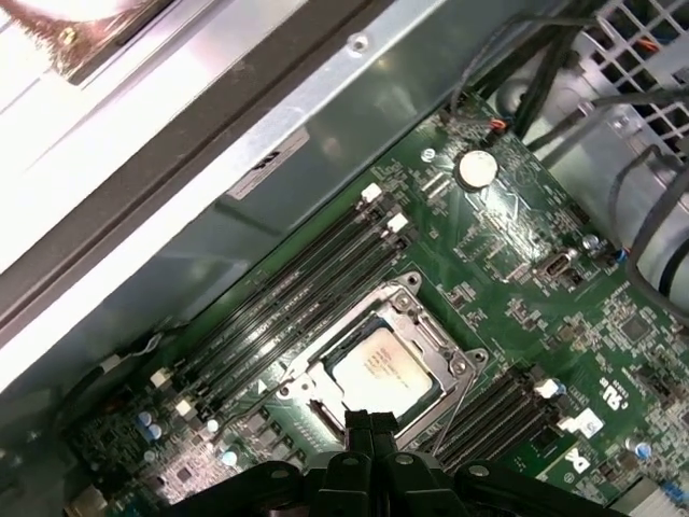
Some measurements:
[request] What is the depth value of the spot at (306, 449)?
[reply] 0.235 m
[request] Is the camera more than 0.13 m away from the spot at (481, 208)? (yes/no)
[reply] yes
[request] Need depth of the spot at (277, 443) from the camera.
[reply] 0.232 m
[request] How far back from the lens is the spot at (528, 234)?
[reply] 0.234 m
[request] From the camera, how far is the spot at (324, 215)?
[reply] 0.235 m
[request] In the actual world, the spot at (481, 208) is how far from the spot at (594, 463)?
[reply] 0.153 m
